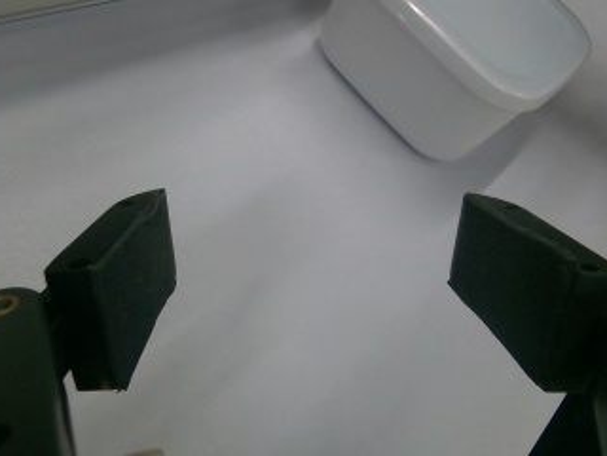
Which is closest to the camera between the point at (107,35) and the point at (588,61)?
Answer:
the point at (107,35)
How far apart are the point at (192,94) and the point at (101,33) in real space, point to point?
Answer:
roughly 55 mm
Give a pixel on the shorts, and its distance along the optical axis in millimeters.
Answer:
not in view
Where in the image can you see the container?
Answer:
(461,65)
